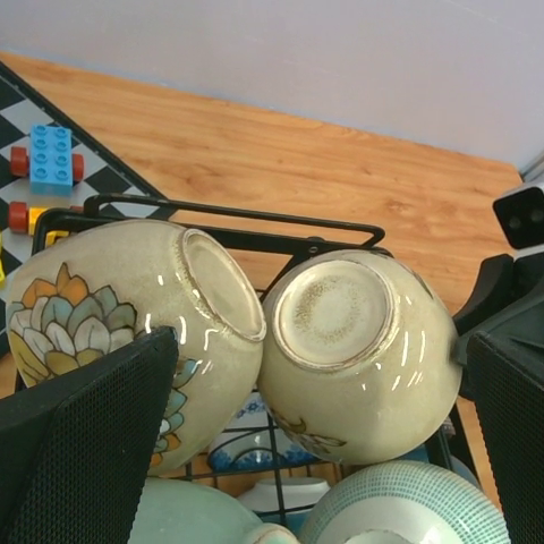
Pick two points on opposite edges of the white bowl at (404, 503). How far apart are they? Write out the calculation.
Physical size ≈ 7.8 cm
Edges: (320, 502), (490, 502)
Size in pixels = 490 - 320 = 170 px
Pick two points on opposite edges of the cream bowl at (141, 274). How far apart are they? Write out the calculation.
Physical size ≈ 9.7 cm
Edges: (38, 253), (244, 400)
Size in pixels = √((244 - 38)² + (400 - 253)²) = 253 px
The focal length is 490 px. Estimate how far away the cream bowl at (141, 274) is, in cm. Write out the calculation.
Depth = focal length · physical size / size in pixels = 490 · 9.7 / 253 = 18.8 cm
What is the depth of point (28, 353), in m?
0.167
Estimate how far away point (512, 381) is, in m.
0.112
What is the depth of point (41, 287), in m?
0.172
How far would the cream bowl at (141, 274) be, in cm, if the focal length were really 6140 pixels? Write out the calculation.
Depth = focal length · physical size / size in pixels = 6140 · 9.7 / 253 = 235.4 cm
